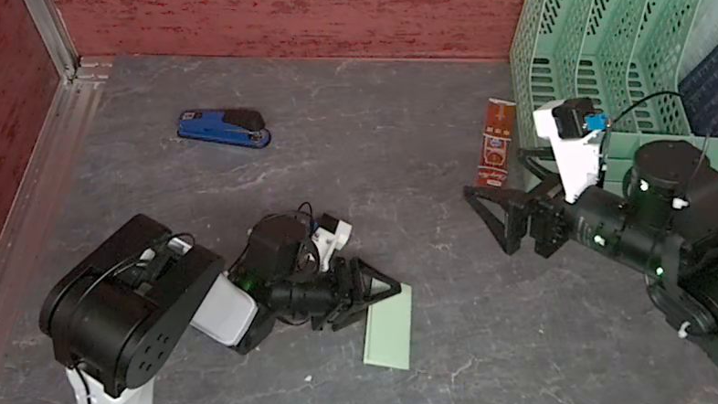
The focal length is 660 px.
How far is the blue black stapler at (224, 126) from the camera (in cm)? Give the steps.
Edges: (178, 119), (270, 132)
Physical size ≈ 15.4 cm
Size in pixels = √((270 − 178)² + (132 − 119)²) = 93 px
Depth = focal length × physical size ÷ size in pixels = 660 × 15.4 ÷ 93 = 109.3 cm
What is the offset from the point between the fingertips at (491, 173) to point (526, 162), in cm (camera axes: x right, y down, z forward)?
4.3, -1.1, 2.1
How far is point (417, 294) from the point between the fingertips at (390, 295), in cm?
5.0
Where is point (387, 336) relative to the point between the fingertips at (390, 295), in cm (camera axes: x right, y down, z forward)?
-0.5, 4.9, -2.4
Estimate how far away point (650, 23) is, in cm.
116.9
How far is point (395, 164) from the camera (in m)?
1.086
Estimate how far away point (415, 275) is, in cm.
96.2
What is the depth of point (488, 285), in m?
0.954
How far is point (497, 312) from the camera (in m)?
0.932
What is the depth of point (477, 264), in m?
0.974
